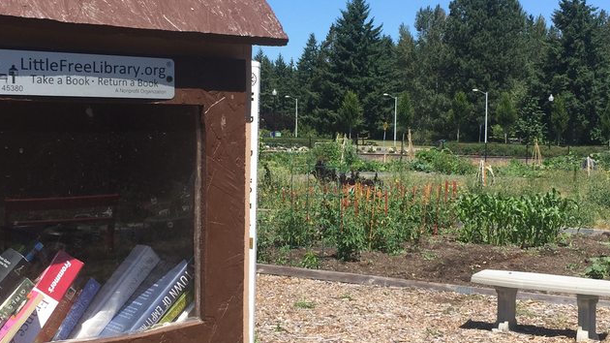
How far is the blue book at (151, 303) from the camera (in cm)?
163.4
